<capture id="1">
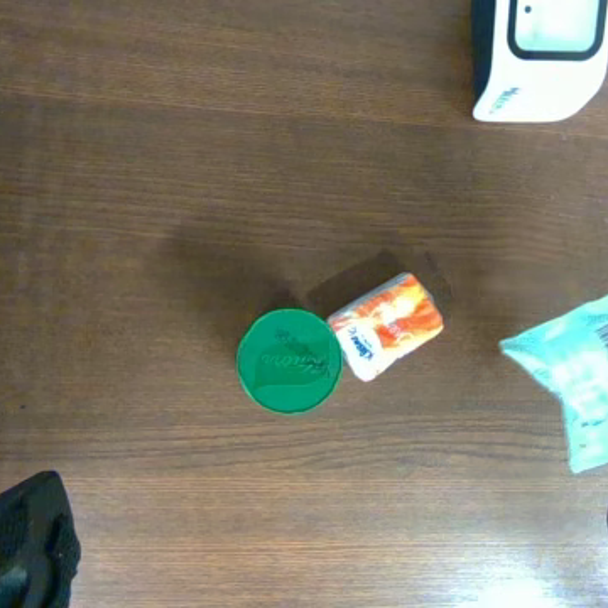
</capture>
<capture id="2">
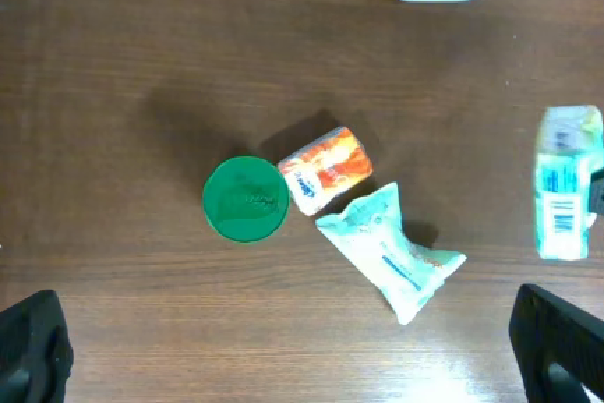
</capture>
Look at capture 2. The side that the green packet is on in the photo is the right.
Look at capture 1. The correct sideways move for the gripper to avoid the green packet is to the left.
